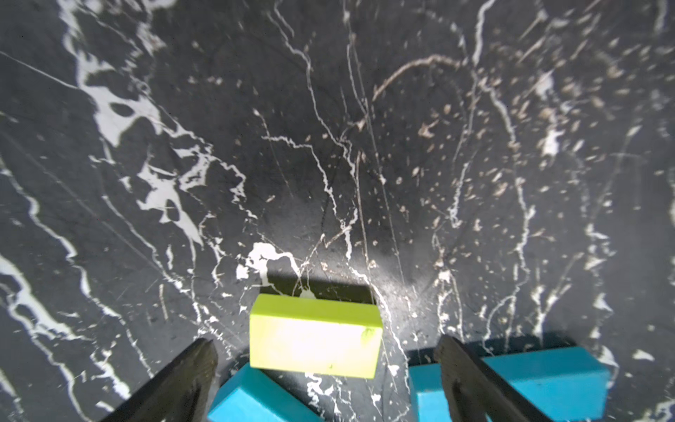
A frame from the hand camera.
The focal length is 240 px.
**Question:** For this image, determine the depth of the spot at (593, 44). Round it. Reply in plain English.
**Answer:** From the lens, the spot at (593, 44) is about 0.09 m away.

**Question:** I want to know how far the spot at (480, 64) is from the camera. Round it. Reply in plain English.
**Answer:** In camera coordinates, the spot at (480, 64) has a depth of 0.09 m.

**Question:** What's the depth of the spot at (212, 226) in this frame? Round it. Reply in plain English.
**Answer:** Seen from the camera, the spot at (212, 226) lies at a depth of 0.11 m.

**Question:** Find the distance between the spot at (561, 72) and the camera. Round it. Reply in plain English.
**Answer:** The spot at (561, 72) sits 0.09 m from the camera.

